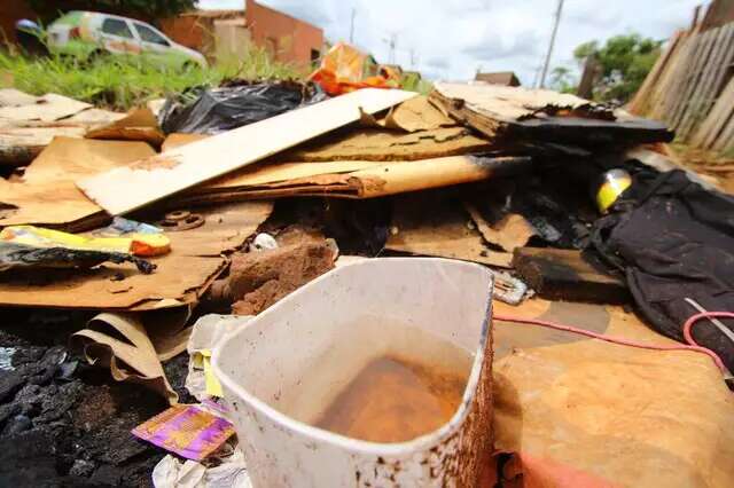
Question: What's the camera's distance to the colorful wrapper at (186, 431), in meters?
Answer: Looks like 0.394 meters.

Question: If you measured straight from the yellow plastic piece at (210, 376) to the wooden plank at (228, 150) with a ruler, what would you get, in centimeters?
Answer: approx 42.0 centimeters

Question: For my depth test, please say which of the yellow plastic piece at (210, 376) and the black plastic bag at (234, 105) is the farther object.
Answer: The black plastic bag is the farther one.

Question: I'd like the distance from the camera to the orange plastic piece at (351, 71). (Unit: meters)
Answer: Approximately 1.188 meters.

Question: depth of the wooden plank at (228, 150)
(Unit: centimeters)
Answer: Depth: 73.8 centimeters.

